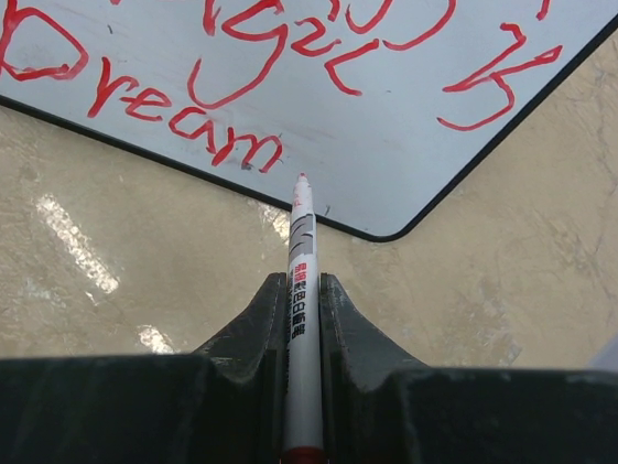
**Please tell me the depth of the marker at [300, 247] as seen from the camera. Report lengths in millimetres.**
The marker at [300, 247] sits about 151 millimetres away.

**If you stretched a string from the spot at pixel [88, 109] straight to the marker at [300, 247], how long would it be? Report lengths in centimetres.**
Best guess: 14.0 centimetres.

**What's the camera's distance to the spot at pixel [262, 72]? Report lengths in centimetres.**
Somewhere near 20.7 centimetres.

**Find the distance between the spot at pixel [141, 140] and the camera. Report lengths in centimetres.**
It's about 23.0 centimetres away.

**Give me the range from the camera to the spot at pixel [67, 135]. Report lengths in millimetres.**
Close to 243 millimetres.

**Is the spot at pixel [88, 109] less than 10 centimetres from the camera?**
nope

